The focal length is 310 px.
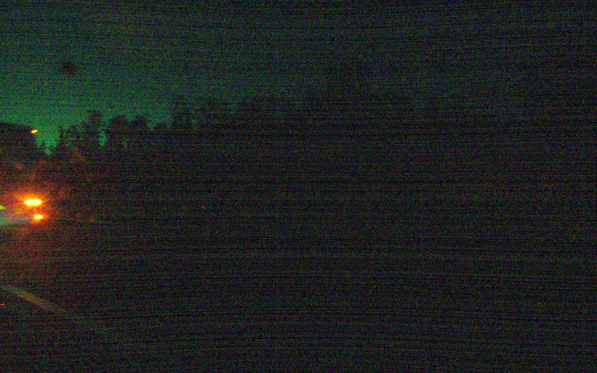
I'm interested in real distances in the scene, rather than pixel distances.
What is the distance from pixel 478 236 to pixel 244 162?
54128mm

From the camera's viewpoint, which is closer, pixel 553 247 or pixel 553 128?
pixel 553 247

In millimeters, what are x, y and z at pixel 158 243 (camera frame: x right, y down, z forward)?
(-4458, 1556, 9665)

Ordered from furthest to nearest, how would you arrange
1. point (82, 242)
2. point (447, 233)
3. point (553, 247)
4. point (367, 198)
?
point (367, 198)
point (447, 233)
point (82, 242)
point (553, 247)

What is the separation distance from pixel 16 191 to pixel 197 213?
10400mm

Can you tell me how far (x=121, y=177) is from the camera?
7177 cm

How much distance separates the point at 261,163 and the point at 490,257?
181ft

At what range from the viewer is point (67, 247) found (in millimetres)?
8907

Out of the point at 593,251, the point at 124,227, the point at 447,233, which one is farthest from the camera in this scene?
the point at 124,227

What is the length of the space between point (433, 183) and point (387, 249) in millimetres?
13001

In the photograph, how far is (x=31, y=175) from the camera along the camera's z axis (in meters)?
10.4

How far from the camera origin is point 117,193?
197ft

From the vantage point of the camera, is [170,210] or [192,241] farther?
[170,210]

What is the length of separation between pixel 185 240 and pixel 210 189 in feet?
204

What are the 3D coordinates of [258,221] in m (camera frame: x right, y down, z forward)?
(-2.20, 1.57, 16.77)

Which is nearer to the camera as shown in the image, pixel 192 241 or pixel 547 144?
pixel 192 241

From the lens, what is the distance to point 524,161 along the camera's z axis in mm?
35050

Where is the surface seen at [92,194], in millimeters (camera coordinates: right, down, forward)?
(-40988, 341, 60750)

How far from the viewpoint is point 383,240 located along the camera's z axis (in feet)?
33.6

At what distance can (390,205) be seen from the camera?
19.0 metres

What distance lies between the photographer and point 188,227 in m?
14.0

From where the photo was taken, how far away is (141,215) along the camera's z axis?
2222 cm

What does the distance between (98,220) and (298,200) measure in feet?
49.2
